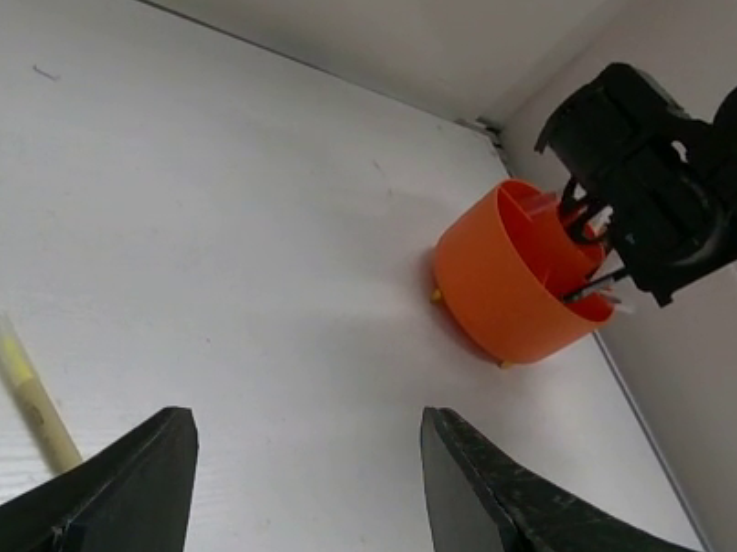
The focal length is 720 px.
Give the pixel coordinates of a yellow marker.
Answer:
(32,392)

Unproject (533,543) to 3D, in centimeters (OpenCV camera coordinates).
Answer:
(1.8, 2.9, 7.6)

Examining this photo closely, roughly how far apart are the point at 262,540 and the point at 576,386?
434 mm

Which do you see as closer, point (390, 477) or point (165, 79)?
point (390, 477)

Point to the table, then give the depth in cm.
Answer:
(256, 205), 54.5 cm

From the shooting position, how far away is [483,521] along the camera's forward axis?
0.088m

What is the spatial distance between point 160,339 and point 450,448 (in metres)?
0.327

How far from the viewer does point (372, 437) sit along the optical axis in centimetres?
47.9

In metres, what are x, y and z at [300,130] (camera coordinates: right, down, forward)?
(-0.061, -0.129, 0.651)

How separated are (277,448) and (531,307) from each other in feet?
0.819

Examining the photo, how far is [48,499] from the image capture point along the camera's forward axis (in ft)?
0.294

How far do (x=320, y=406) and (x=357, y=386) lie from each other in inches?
1.67

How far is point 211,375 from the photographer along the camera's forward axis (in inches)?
16.57

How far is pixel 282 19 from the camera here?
0.709m

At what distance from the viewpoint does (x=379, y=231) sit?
64.0cm

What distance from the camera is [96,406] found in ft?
1.178

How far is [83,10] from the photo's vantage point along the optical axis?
0.551 meters

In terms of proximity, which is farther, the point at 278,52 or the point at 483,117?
the point at 483,117

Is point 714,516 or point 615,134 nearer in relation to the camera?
point 615,134
